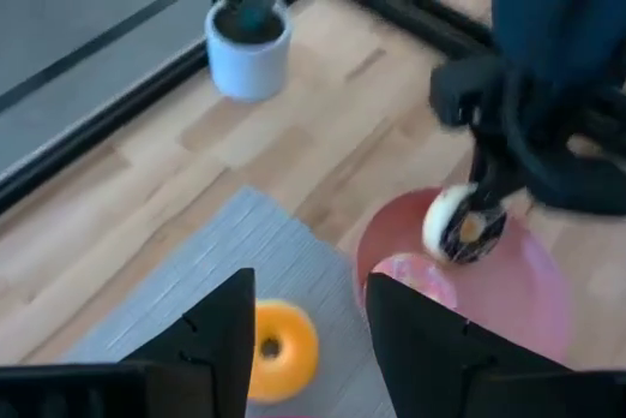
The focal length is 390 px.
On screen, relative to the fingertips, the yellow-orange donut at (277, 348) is lower.
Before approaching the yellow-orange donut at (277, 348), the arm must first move 13mm to the left and 158mm down.
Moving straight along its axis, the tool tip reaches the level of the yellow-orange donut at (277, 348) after 173mm.
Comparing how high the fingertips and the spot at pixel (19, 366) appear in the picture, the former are higher.
